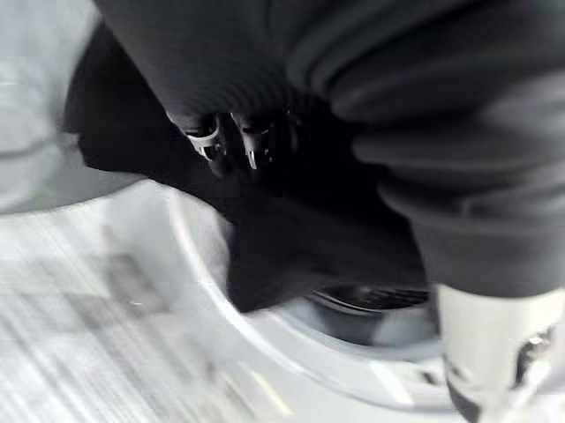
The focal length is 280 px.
Question: distance camera the point at (475, 371)
In inches, please. Reply in plain English.
Answer: Close to 3.2 inches.

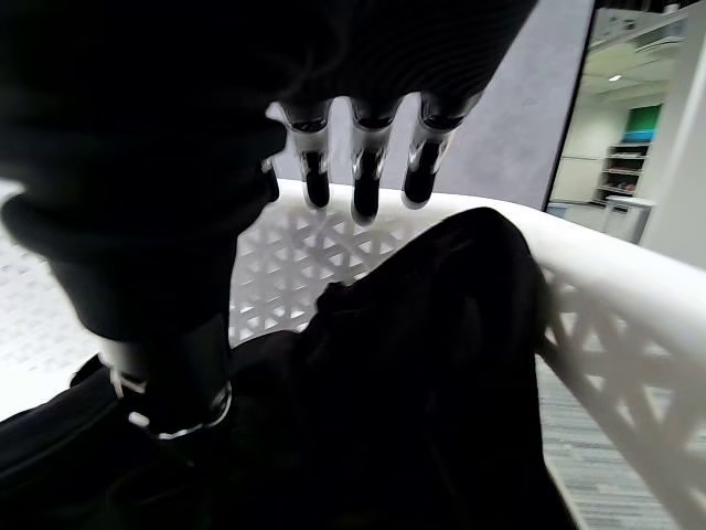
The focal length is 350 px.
Question: distance camera the point at (587, 299)
In inches, please. Reply in plain English.
Answer: Close to 4.0 inches.

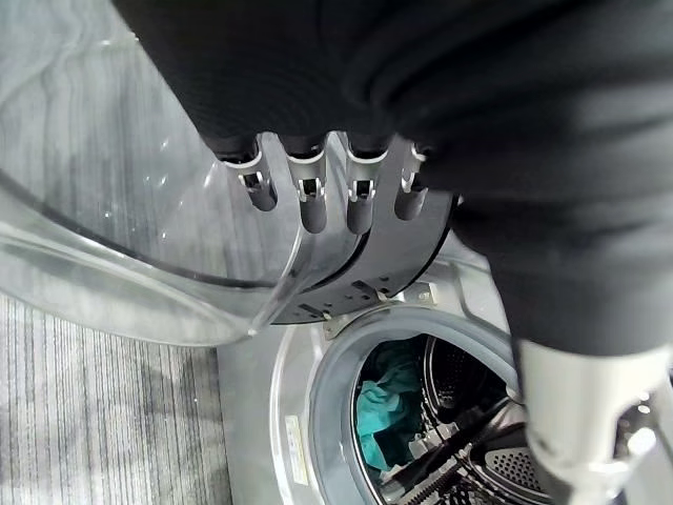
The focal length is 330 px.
Question: distance camera the point at (299, 484)
In inches, please. Reply in plain English.
Answer: Close to 17.7 inches.

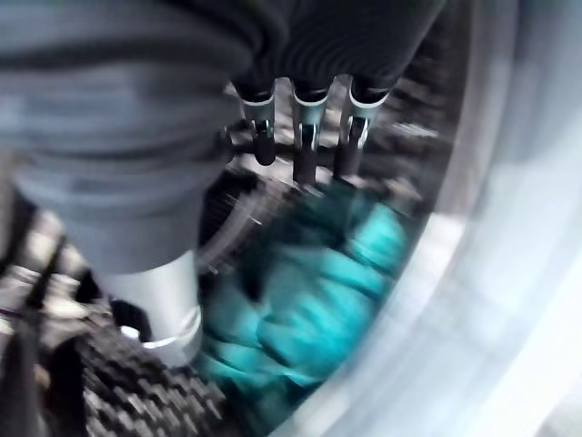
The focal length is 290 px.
Question: distance camera the point at (416, 18)
In inches, please. Reply in plain English.
Answer: Close to 2.5 inches.

